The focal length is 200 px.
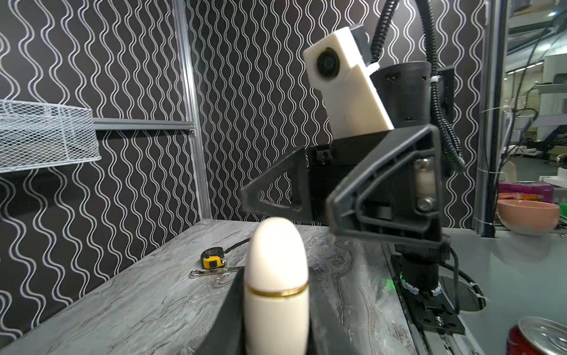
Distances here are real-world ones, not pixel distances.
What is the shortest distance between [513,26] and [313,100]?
56.7 cm

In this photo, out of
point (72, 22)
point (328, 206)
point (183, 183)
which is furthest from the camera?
point (183, 183)

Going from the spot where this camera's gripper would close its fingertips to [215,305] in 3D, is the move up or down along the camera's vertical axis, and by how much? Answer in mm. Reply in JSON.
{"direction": "down", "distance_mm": 227}

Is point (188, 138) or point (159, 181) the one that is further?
point (188, 138)

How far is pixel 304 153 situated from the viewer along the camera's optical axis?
0.180m

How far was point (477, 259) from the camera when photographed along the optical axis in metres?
0.504

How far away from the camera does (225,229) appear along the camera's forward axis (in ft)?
2.594

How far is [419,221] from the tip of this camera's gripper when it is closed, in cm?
8.4

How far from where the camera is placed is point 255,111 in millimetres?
806

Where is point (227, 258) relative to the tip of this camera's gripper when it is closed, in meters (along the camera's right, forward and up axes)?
(-0.155, 0.502, -0.203)

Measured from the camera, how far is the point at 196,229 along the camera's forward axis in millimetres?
821

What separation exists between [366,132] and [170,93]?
88.7 cm

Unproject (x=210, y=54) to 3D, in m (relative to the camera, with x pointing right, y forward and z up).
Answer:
(-0.293, 0.849, 0.454)

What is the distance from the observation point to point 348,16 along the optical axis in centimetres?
62.4

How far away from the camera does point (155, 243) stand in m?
0.726

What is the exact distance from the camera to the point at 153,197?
0.731 metres

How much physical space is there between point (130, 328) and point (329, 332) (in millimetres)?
512

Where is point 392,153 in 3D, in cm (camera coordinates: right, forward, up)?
(5.9, 10.4, 0.7)

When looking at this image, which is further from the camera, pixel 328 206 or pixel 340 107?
pixel 340 107

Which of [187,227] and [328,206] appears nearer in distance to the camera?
[328,206]

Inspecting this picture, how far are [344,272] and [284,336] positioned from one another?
0.505m

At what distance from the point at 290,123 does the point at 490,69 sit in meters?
0.584

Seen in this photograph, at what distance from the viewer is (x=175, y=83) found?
33.41 inches

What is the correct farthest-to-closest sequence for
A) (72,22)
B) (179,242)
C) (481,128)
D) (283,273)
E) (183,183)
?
1. (183,183)
2. (179,242)
3. (481,128)
4. (72,22)
5. (283,273)

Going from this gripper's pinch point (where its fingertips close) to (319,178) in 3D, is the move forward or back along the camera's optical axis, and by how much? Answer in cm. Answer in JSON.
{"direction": "forward", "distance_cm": 9.1}

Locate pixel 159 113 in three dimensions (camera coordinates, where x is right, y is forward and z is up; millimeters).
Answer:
(-465, 772, 200)

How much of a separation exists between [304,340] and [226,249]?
0.633 meters
